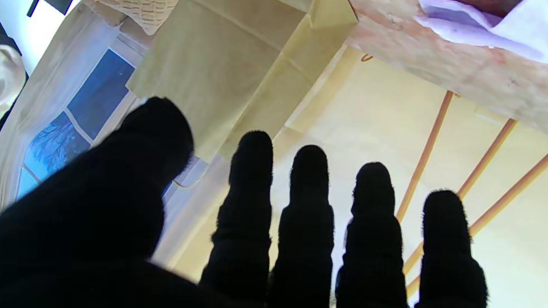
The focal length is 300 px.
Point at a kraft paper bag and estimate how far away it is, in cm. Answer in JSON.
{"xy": [252, 35], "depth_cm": 36.9}
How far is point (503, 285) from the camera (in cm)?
39.7
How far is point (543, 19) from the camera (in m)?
0.191
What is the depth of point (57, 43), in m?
0.818
